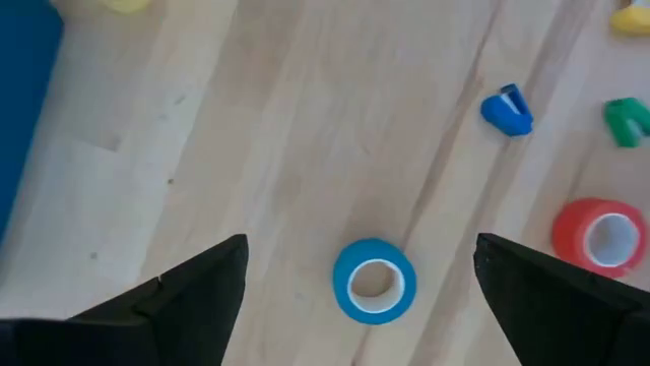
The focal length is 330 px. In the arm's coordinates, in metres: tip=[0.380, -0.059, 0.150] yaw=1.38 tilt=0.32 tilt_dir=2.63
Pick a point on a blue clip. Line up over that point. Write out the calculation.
Blue clip: pixel (504, 107)
Where the gripper would land: (321, 202)
Gap right in the picture ≈ 0.136 m
Gap up in the picture ≈ 0.072 m
Picture right, in the arm's axes = (cos(yaw), sin(yaw)) = (cos(1.38), sin(1.38)) = (0.190, 0.982)
Picture up, in the arm's axes = (-sin(yaw), cos(yaw)) = (-0.982, 0.190)
Move = gap right × picture right + gap up × picture up = 0.136 × (0.190, 0.982) + 0.072 × (-0.982, 0.190) = (-0.045, 0.147) m
Goal = tip + move = (0.380, -0.059) + (-0.045, 0.147) = (0.335, 0.088) m
Length of the move = √((-0.045)² + 0.147²) = 0.154 m
Lined up before moving (within 0.02 m)? 0.154 ≥ 0.02, so no
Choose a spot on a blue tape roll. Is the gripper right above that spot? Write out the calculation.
Blue tape roll: pixel (376, 310)
Where the gripper would land: (321, 202)
Gap right in the picture ≈ 0.039 m
Gap up in the picture ≈ -0.080 m
Picture right, in the arm's axes = (cos(yaw), sin(yaw)) = (cos(1.38), sin(1.38)) = (0.190, 0.982)
Picture up, in the arm's axes = (-sin(yaw), cos(yaw)) = (-0.982, 0.190)
Move = gap right × picture right + gap up × picture up = 0.039 × (0.190, 0.982) + (-0.080) × (-0.982, 0.190) = (0.086, 0.023) m
Goal = tip + move = (0.380, -0.059) + (0.086, 0.023) = (0.466, -0.036) m
Length of the move = √(0.086² + 0.023²) = 0.089 m
Lined up (within 0.02 m)? 0.089 ≥ 0.02, so no
